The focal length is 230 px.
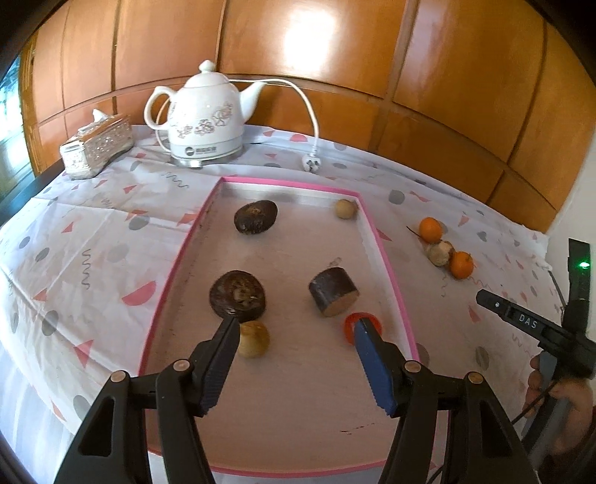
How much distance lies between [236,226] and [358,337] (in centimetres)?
17.0

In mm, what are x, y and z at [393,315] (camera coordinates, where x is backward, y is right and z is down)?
(-179, 84, 48)

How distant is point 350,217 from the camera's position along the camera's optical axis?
0.933 ft

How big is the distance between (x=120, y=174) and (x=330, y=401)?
481mm

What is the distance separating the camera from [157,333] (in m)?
0.131

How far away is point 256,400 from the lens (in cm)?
13.3

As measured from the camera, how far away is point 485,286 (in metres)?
0.264

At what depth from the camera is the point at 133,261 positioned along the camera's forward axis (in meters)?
0.196

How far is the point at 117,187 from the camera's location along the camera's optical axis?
0.291 m

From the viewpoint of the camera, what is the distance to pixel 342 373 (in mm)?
154

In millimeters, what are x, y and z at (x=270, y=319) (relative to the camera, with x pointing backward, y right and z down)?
(-179, -20, 49)

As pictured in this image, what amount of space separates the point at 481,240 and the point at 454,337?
0.297 metres

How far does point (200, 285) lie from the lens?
7.44 inches

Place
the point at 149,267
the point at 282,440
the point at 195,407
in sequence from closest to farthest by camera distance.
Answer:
1. the point at 195,407
2. the point at 282,440
3. the point at 149,267

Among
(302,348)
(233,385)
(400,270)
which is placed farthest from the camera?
(400,270)

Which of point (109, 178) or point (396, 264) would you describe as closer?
point (396, 264)

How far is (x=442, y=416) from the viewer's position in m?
0.131

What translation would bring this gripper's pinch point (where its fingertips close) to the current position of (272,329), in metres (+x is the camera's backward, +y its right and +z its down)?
(-0.042, -0.018, 0.020)

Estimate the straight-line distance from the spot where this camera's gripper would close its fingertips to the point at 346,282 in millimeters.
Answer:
61

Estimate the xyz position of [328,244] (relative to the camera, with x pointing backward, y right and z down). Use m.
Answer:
(-0.251, 0.036, -0.017)

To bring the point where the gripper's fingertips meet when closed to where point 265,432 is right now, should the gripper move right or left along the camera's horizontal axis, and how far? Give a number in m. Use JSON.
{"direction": "left", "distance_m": 0.020}

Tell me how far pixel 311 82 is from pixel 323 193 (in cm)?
29.7

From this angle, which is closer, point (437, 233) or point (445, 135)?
point (437, 233)

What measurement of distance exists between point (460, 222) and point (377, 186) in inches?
7.58

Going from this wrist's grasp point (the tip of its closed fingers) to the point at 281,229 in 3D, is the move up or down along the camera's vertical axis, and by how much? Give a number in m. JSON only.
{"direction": "up", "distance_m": 0.068}

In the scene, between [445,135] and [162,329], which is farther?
[445,135]

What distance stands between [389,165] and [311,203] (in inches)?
10.98
